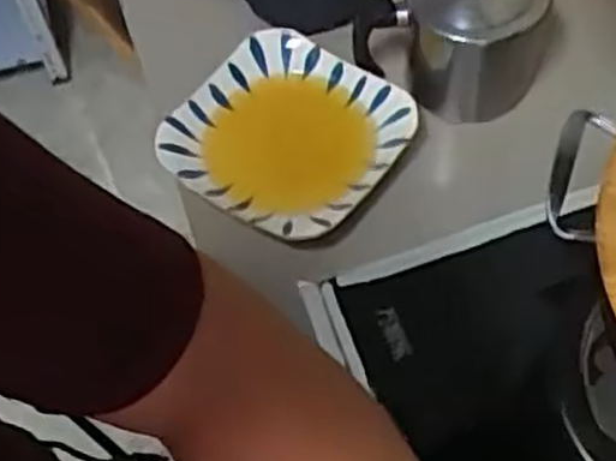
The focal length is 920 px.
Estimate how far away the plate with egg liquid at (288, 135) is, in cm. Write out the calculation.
Edge pixels: (207, 78), (375, 190)
True size ≈ 17.5 cm
Size in pixels = √((375 - 207)² + (190 - 78)²) = 202 px
Distance = focal length · true size / size in pixels = 920 · 17.5 / 202 = 79.7 cm
